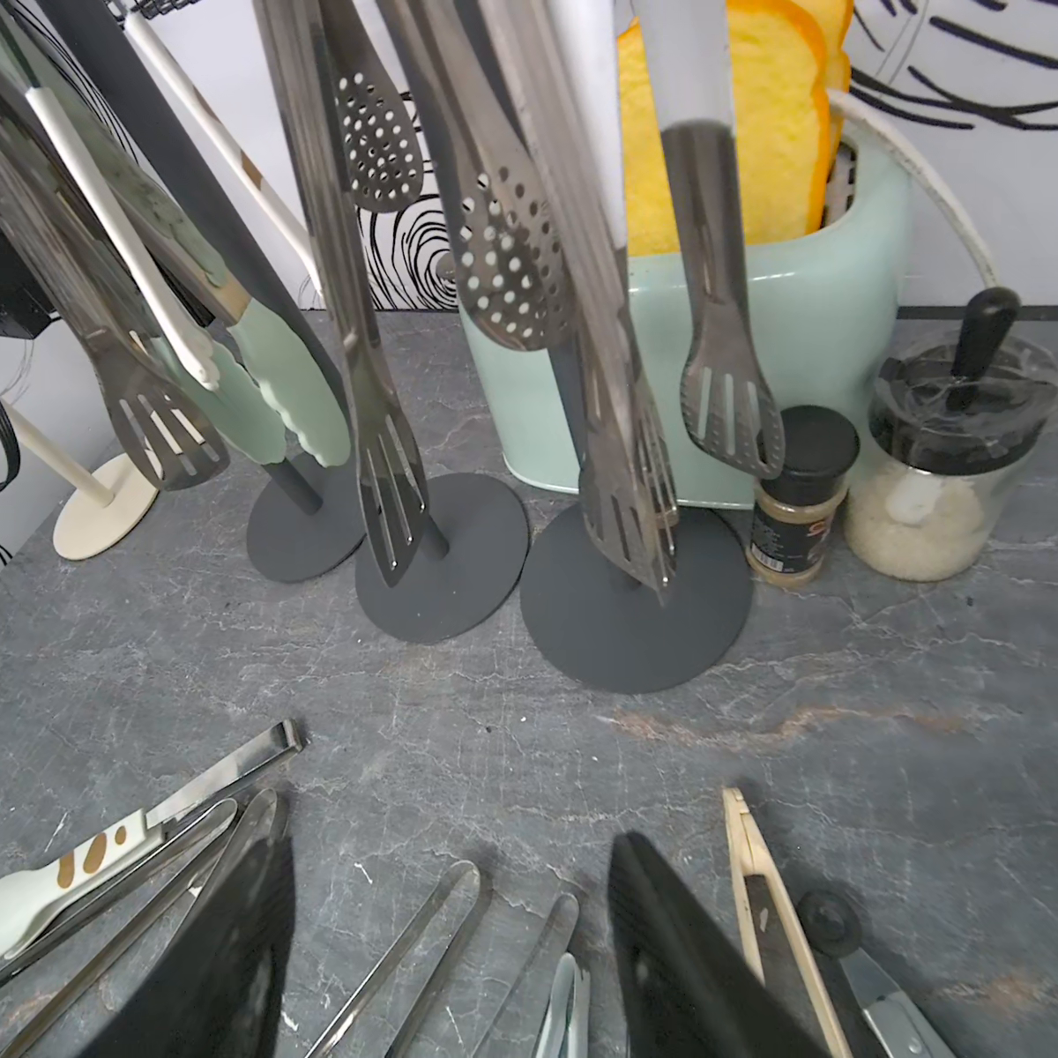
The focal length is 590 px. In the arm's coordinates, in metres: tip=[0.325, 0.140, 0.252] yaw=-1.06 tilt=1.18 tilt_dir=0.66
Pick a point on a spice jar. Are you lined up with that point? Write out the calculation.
Spice jar: pixel (797, 501)
Spot straight below the gripper: (631, 987)
Error right in the picture: about 0.119 m
Error up in the picture: about 0.168 m
Picture right, in the arm's axes = (cos(yaw), sin(yaw)) = (cos(-1.06), sin(-1.06)) = (0.489, -0.872)
Picture up, in the arm's axes = (-sin(yaw), cos(yaw)) = (0.872, 0.489)
Move = error right * picture right + error up * picture up = 0.119 * (0.489, -0.872) + 0.168 * (0.872, 0.489) = (0.205, -0.022) m
Goal = tip + move = (0.325, 0.140) + (0.205, -0.022) = (0.530, 0.118) m
Length of the move = sqrt(0.205^2 + (-0.022)^2) = 0.206 m
Lined up (within 0.02 m)? 0.206 >= 0.02, so no
